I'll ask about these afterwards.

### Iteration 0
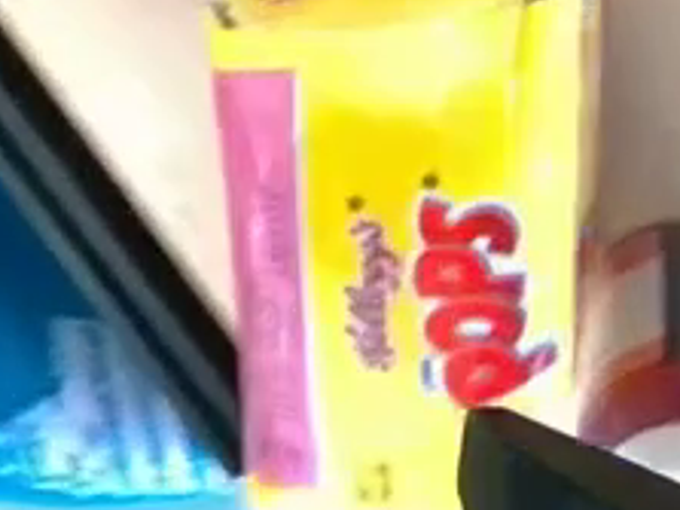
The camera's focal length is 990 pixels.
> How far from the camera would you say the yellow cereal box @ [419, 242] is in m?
0.156 metres
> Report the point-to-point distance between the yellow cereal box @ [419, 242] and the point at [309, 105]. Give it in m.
0.027 metres
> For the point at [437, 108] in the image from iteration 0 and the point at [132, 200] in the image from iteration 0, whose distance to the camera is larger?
the point at [132, 200] in the image from iteration 0

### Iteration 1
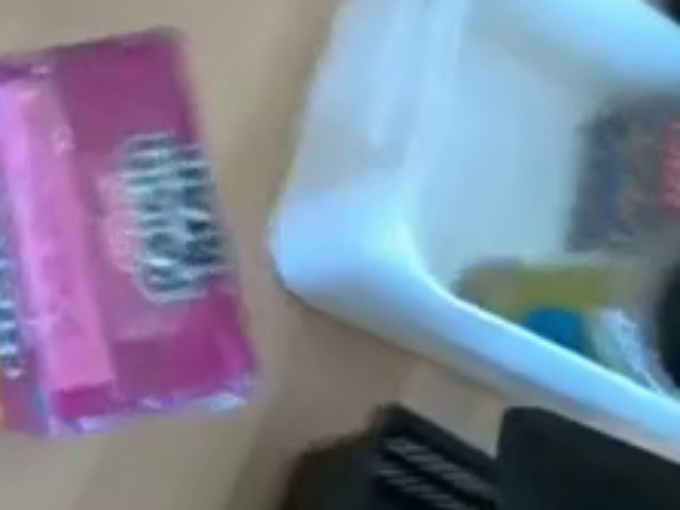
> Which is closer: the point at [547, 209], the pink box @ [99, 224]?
the pink box @ [99, 224]
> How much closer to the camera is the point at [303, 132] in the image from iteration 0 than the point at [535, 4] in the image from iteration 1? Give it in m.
0.229 metres
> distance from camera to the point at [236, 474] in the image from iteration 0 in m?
0.283 metres
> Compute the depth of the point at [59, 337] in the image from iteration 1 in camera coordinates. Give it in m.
0.168 metres
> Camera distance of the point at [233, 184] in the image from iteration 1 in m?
0.332 metres
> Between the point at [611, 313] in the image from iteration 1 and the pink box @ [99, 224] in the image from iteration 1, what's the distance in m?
0.189 metres
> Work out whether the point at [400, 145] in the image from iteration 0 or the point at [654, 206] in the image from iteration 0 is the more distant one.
the point at [654, 206] in the image from iteration 0
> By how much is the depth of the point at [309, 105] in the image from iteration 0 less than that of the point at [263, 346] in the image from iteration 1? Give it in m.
0.183 metres
